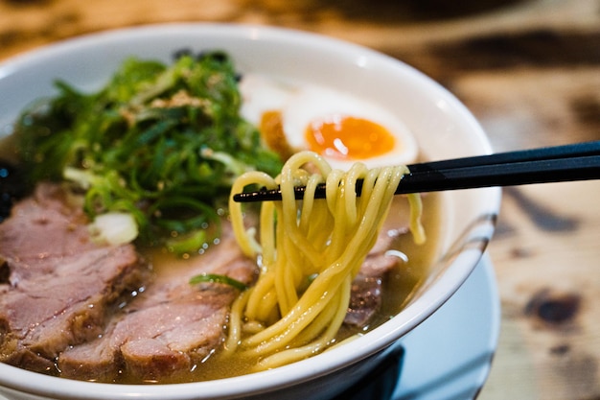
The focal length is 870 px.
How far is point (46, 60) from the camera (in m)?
0.36
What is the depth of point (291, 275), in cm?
27.2
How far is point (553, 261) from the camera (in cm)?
32.8
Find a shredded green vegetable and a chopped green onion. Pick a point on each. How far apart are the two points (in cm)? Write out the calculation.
Shredded green vegetable: pixel (150, 144), depth ≈ 32.9 cm
Chopped green onion: pixel (218, 280), depth ≈ 28.5 cm
Difference in the image plane ≈ 5.6 cm
Depth difference = 32.9 - 28.5 = 4.4 cm
Distance = √(difference in the image plane² + depth difference²) = √(5.6² + 4.4²) = 7.1 cm
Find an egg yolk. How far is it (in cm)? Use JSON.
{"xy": [348, 138], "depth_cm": 33.9}
